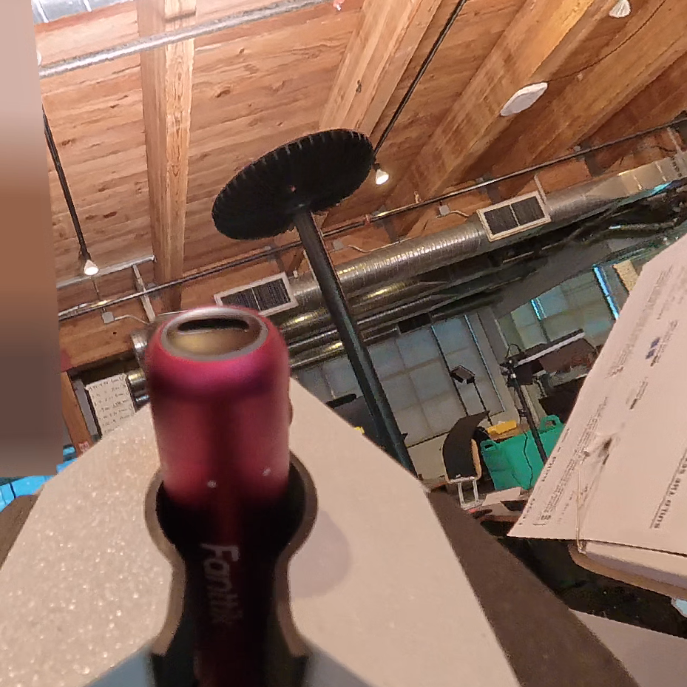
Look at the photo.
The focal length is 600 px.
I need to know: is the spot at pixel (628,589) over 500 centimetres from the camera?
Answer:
no
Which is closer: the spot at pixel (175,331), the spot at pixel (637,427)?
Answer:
the spot at pixel (175,331)
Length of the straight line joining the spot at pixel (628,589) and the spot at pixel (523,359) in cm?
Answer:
143.7 centimetres
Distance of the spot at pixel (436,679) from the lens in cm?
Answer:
6.5 centimetres
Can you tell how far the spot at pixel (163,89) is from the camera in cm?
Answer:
282.4 centimetres
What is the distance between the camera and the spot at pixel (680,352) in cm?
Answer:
45.2 centimetres
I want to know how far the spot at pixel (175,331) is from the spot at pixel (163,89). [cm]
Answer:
308.0 centimetres
